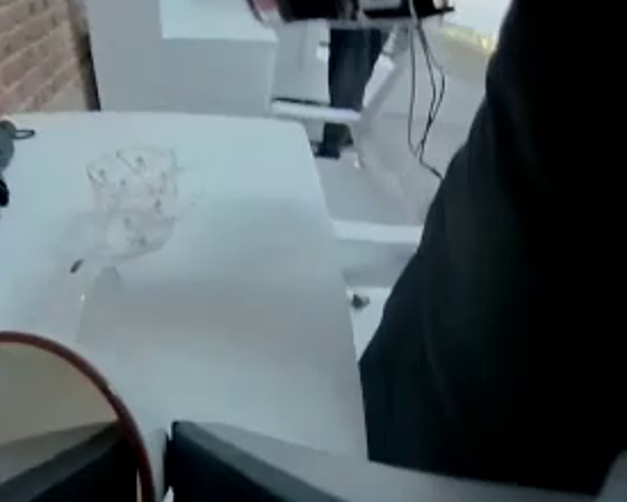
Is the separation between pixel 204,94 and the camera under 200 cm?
yes
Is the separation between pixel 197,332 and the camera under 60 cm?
yes
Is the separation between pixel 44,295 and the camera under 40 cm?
yes
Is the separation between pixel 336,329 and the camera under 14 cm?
no
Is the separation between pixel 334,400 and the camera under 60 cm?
yes
